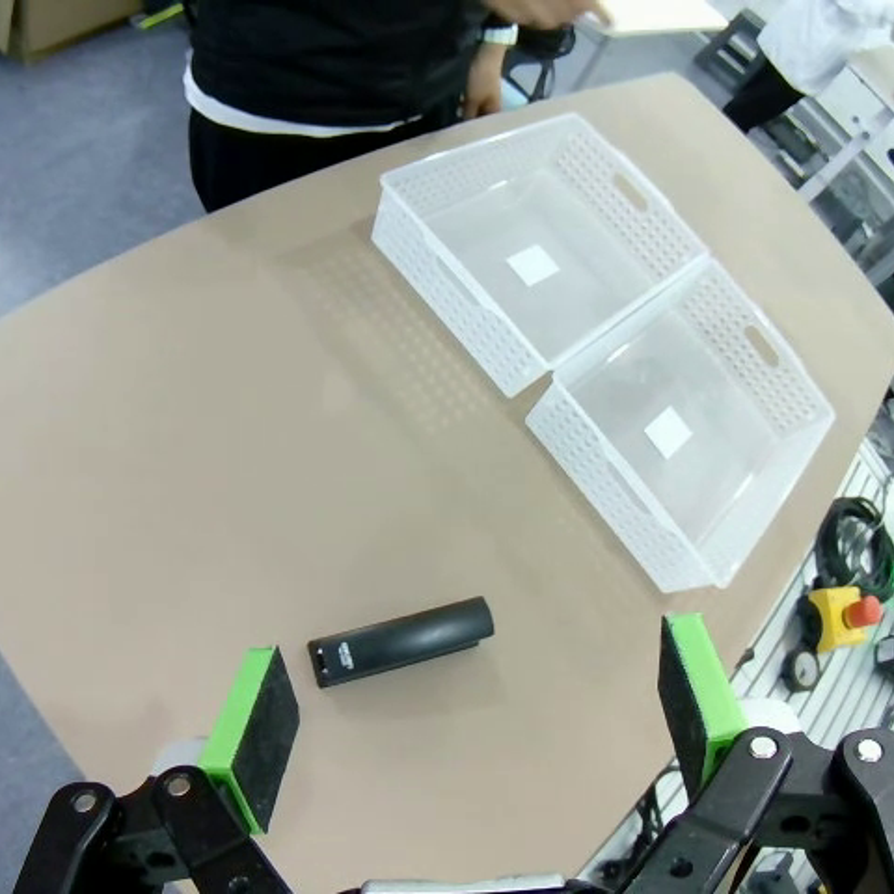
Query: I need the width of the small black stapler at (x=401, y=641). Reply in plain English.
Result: The small black stapler at (x=401, y=641) measures 3.1 cm across.
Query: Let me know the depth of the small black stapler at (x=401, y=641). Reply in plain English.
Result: Looking through the camera, the small black stapler at (x=401, y=641) is about 41.6 cm away.
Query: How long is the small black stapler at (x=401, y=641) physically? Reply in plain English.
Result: Based on the photo, the length of the small black stapler at (x=401, y=641) is estimated at 11.9 cm.
